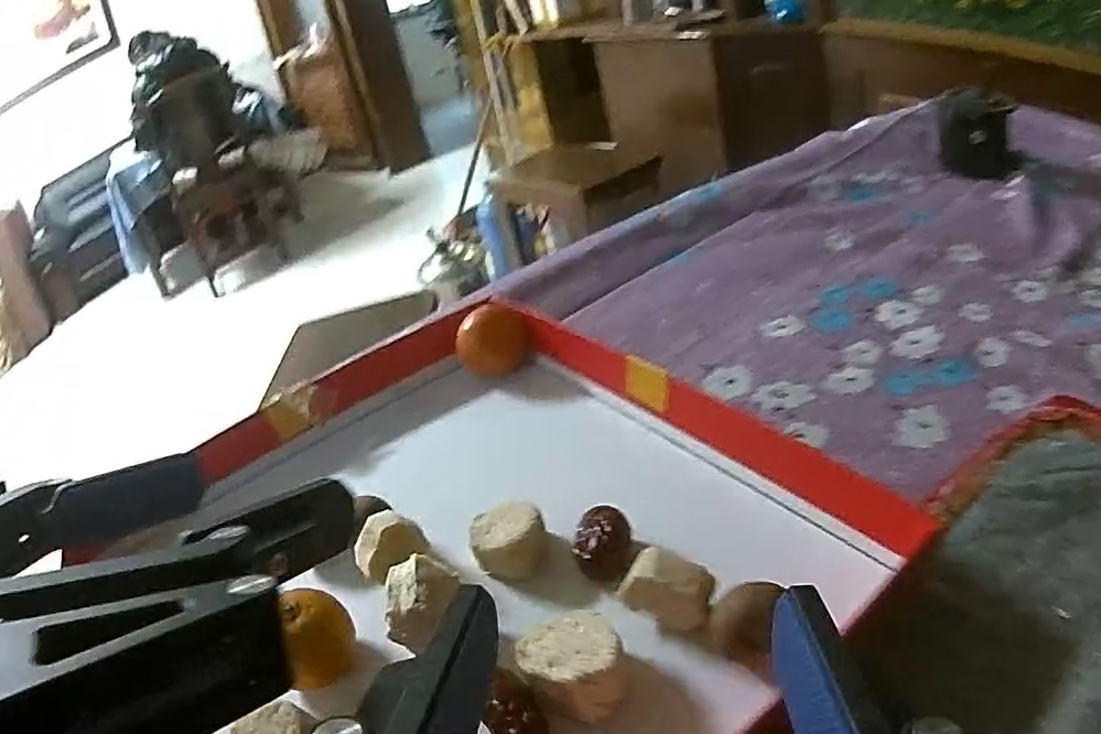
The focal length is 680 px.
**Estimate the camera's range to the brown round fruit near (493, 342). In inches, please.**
The z-distance from the camera to the brown round fruit near (493, 342) is 12.7 in.

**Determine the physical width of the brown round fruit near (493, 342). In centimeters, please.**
The breadth of the brown round fruit near (493, 342) is about 3.6 cm.

